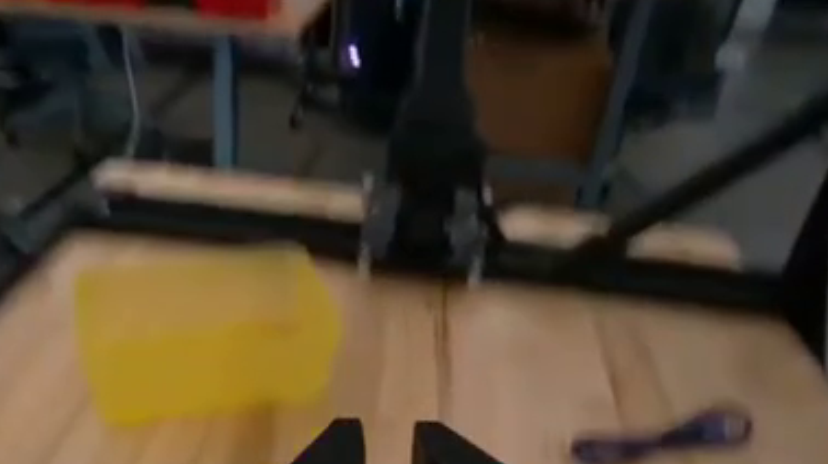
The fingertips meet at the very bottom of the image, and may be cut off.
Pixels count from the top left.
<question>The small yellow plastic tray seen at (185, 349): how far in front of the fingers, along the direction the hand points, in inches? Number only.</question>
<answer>14.1</answer>
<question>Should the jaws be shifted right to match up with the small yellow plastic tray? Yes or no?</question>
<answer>No.</answer>
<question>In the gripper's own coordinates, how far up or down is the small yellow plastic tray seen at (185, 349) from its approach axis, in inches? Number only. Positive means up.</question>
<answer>-4.7</answer>
